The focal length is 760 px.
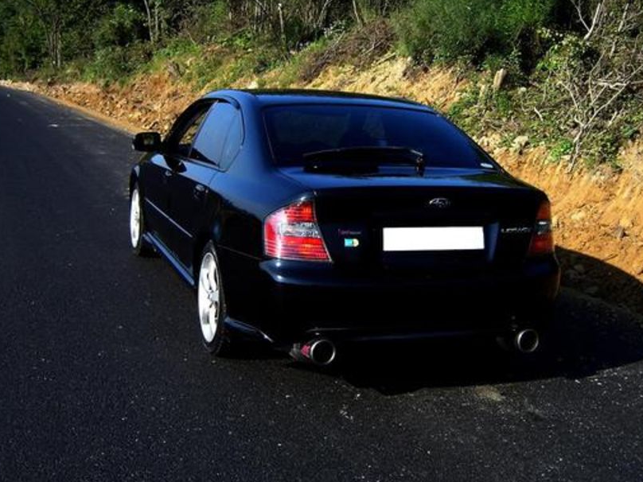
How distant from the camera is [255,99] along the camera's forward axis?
4.57m

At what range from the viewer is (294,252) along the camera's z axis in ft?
11.5

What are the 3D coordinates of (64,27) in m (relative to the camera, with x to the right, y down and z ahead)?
(-17.83, -14.85, 52.87)

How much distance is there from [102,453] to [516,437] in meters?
1.79

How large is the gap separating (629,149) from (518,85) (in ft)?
8.99

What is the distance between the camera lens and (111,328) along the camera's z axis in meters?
4.66

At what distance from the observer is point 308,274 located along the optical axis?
11.4 ft

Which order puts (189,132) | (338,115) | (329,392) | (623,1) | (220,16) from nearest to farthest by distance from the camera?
(329,392), (338,115), (189,132), (623,1), (220,16)

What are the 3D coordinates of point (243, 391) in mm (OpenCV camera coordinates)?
(-384, 747, 3812)

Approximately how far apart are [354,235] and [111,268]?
3.05 m

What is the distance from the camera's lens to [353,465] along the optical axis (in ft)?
10.3

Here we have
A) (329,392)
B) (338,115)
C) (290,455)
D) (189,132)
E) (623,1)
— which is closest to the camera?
(290,455)

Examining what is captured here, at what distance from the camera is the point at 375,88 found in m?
12.9

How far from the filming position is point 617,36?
810 centimetres

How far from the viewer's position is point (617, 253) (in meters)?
6.42

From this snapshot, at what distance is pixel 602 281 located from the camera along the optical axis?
6092 mm

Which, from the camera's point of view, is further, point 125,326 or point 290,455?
point 125,326

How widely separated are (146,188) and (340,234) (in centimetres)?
298

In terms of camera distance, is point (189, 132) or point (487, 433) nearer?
point (487, 433)

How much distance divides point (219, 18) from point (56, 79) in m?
24.6

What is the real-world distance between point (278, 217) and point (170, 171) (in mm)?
2000

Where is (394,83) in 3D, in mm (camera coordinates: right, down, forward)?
(1192, -2588, 12414)

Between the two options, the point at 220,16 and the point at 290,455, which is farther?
the point at 220,16
